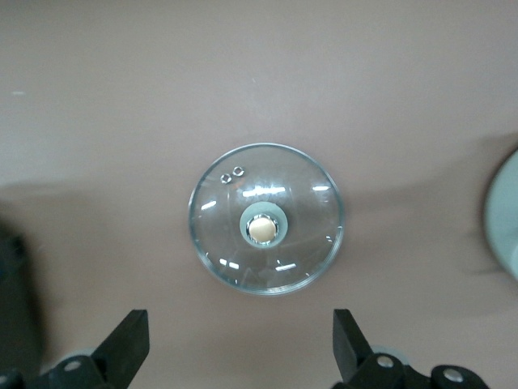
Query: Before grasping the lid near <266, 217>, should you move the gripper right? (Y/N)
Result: Y
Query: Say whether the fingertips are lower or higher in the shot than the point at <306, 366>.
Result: The fingertips are higher in the shot.
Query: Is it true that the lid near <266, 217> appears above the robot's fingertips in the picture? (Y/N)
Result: Y.
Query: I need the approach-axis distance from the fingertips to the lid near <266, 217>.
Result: It's 11.2 inches.
